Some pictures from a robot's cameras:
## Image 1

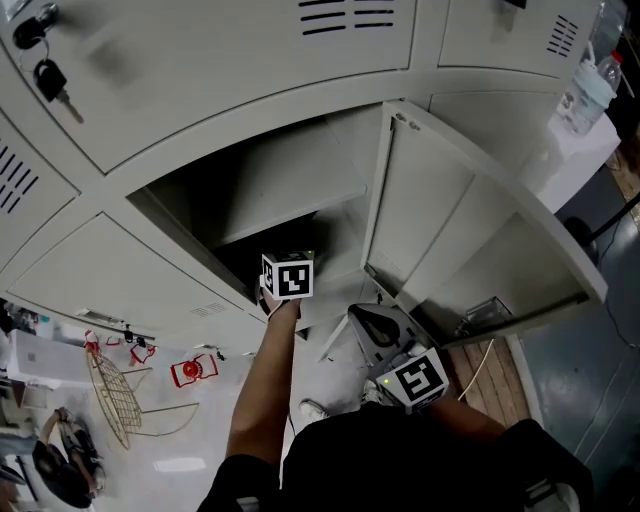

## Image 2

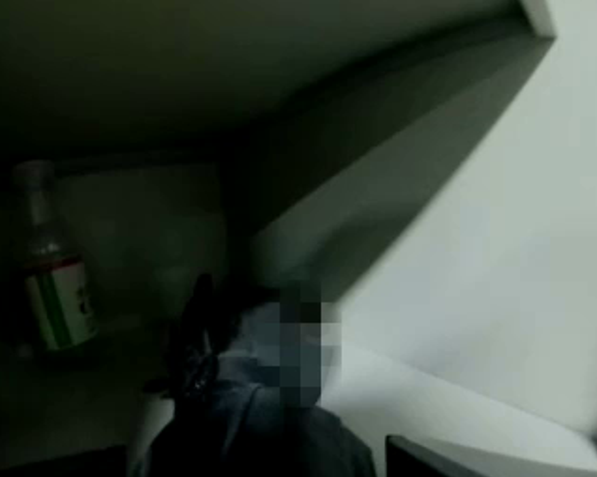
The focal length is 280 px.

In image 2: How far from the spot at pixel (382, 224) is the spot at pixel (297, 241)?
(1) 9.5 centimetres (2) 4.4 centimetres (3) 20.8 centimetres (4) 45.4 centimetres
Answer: 1
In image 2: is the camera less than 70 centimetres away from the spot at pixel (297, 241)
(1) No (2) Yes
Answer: 2
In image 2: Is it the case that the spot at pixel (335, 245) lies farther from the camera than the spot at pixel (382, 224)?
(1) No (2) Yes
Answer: 2
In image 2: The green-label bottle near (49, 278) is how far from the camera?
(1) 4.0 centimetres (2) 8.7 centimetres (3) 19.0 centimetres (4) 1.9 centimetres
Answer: 3
